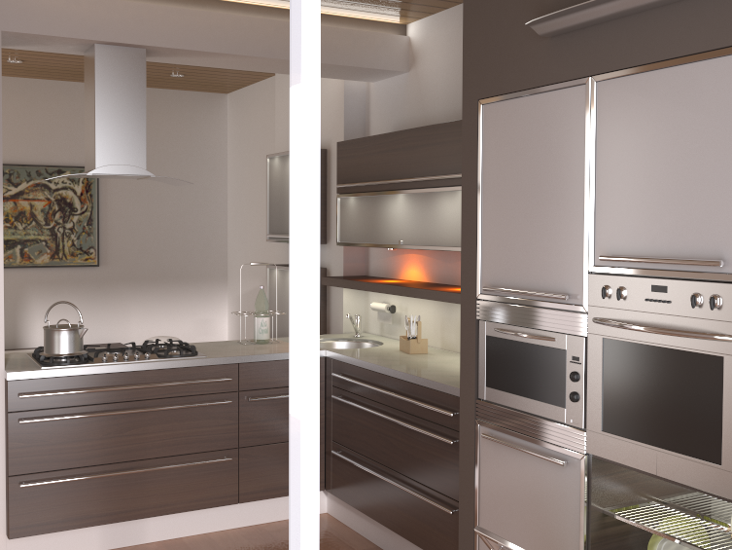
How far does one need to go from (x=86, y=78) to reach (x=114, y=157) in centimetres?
46

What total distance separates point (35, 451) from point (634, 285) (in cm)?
274

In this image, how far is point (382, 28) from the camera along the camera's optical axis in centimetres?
478

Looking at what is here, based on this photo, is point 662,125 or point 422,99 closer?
point 662,125

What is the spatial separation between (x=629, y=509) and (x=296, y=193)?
2.50 metres

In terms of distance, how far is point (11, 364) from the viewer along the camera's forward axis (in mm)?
4033

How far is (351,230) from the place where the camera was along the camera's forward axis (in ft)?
15.9

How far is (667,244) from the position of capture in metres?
2.55

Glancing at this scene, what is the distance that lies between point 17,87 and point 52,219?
1.05m

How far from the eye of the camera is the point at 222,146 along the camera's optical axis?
7385mm

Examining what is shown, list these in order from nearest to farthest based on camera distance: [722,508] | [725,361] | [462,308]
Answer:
1. [725,361]
2. [722,508]
3. [462,308]

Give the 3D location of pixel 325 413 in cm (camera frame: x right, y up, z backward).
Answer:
(-22, -74, -462)

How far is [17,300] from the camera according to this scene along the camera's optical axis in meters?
6.64

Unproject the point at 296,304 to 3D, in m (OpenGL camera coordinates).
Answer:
(-0.07, -0.03, -0.82)

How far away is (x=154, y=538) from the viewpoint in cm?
426

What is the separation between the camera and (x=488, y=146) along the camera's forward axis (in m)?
3.27

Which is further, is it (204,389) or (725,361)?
(204,389)

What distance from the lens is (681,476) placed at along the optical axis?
2.51 meters

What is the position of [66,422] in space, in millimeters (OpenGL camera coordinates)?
(-1379, -680, -3949)

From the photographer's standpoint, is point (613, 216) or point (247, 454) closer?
point (613, 216)

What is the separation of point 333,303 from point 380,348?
0.83 meters

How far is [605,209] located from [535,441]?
87 centimetres

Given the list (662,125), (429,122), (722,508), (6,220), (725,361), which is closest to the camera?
(725,361)
